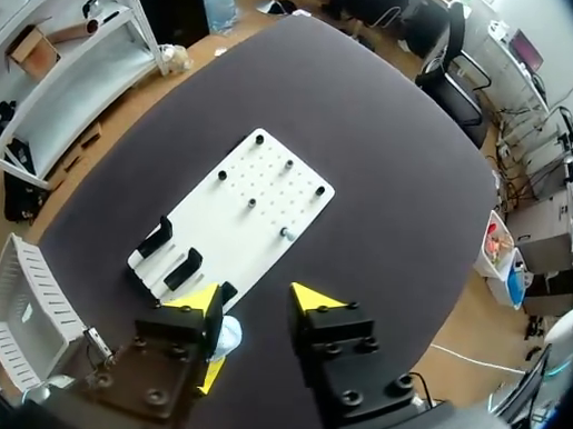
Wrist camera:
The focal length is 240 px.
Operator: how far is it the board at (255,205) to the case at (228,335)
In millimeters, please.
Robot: Approx. 203 millimeters.
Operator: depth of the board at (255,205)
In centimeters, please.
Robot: Approx. 32.9 centimeters.
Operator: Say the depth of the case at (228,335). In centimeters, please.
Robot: Approx. 15.5 centimeters.
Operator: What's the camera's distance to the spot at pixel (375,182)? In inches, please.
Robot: Approx. 14.5 inches.
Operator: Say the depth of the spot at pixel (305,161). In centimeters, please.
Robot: Approx. 36.1 centimeters.
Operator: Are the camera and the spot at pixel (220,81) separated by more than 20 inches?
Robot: No.
